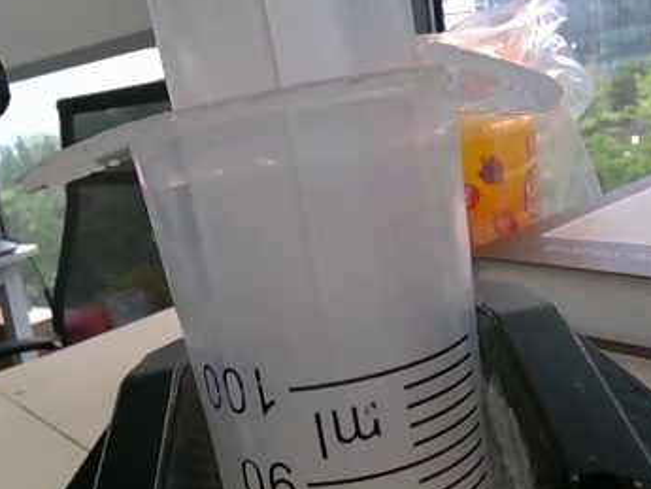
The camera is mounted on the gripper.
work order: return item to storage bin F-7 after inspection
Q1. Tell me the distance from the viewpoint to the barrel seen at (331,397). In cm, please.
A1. about 7.4cm

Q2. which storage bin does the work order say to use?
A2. the work order says to use bin F-7.

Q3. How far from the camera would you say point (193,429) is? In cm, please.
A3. about 7.8cm

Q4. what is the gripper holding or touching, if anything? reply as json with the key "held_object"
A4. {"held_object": "large plastic syringe"}

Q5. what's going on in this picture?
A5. a large translucent plastic syringe with black ml markings is up close between dark gripper fingers, with a desk, an office chair and windows behind it.

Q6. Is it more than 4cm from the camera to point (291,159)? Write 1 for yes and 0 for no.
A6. 1

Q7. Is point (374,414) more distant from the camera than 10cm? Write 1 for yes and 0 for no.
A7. 0

